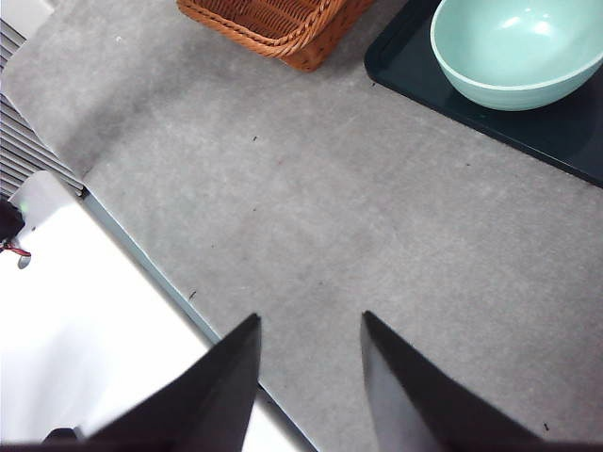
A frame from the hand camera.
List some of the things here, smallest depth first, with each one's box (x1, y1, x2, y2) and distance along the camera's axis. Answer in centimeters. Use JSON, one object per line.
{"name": "black tray", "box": [365, 0, 603, 187], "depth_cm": 30.2}
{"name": "mint green bowl", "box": [431, 0, 603, 111], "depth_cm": 34.4}
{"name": "brown wicker basket", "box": [177, 0, 373, 72], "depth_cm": 35.3}

